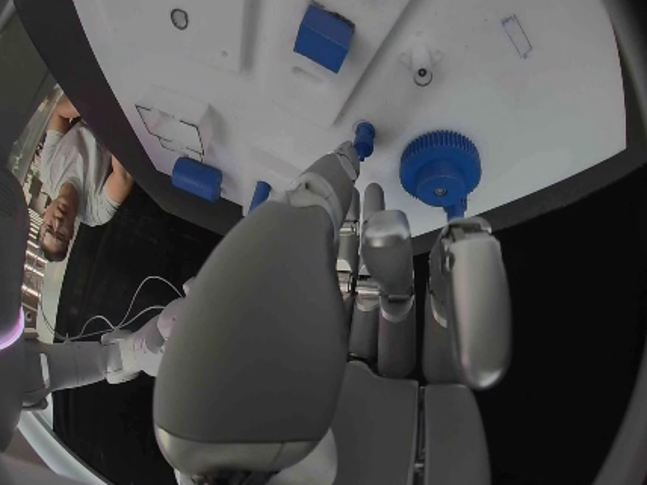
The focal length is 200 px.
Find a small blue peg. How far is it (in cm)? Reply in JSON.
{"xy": [365, 138], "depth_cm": 11.7}
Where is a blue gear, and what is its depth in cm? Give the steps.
Location: (433, 168)
Edge pixels: (422, 202), (461, 135)
Size in the image = sqrt((461 - 422)^2 + (202 - 135)^2) = 78 px
Actual size: about 4.5 cm
Depth = focal length * actual size / size in the image = 200 * 4.5 / 78 = 11.5 cm
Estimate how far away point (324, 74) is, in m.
0.09
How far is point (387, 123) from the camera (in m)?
0.11
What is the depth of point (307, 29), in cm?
6.1
